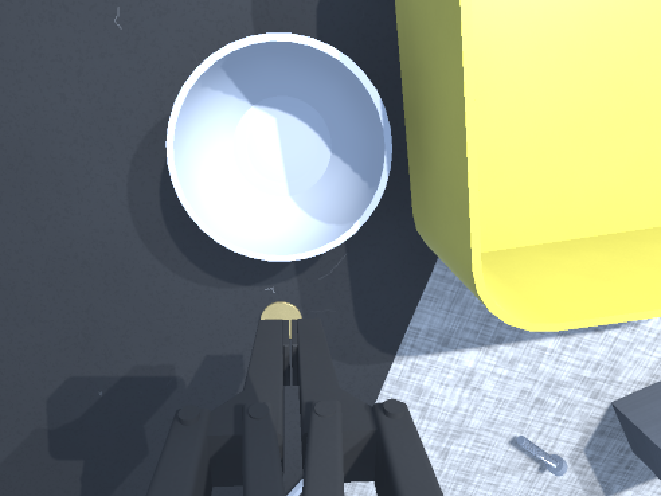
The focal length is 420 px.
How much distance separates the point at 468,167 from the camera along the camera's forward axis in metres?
0.138

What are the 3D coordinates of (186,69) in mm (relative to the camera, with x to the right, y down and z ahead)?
(-70, -86, 191)

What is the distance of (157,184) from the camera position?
0.208 meters

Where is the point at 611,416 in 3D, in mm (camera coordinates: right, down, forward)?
(171, 102, 275)

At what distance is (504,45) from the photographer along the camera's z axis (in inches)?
7.74

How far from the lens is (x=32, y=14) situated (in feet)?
0.582

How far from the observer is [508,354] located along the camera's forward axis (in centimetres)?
25.5

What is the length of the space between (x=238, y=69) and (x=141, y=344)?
16.4 cm

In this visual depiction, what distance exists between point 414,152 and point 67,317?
210 millimetres

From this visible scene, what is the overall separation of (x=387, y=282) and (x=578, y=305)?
92mm

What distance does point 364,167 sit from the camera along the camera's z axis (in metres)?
0.191

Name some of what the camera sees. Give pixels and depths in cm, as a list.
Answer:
- coin (281, 312): 23.4 cm
- bolt (550, 460): 27.2 cm
- bowl (278, 147): 20.3 cm
- bin (567, 105): 20.8 cm

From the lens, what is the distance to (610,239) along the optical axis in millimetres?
224

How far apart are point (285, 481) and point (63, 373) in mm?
155

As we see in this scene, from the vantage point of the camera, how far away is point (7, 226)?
208 millimetres
